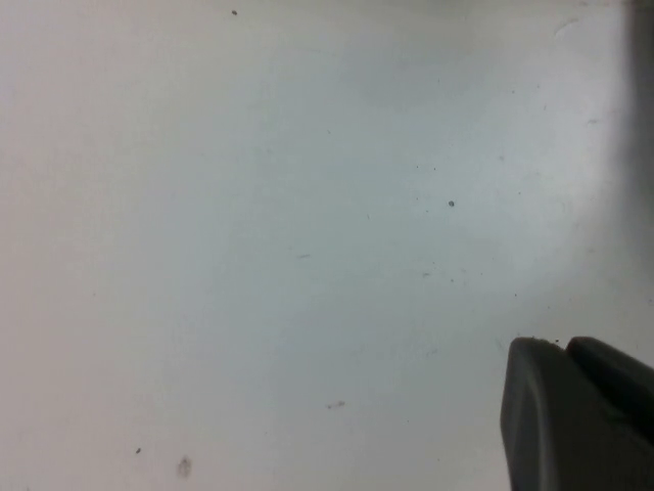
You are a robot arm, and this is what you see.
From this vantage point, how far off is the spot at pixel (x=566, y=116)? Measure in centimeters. It's roughly 39.3 centimeters from the lens.
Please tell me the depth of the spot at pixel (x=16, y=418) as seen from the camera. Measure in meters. Roughly 0.274 meters from the viewpoint.
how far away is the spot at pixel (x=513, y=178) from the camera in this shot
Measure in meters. About 0.371 meters from the camera.
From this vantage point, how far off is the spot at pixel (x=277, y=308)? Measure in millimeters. It's 315 millimeters away.
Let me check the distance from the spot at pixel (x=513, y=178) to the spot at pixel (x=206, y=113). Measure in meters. Close to 0.182 meters.
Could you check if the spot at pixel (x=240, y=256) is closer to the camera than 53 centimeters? yes
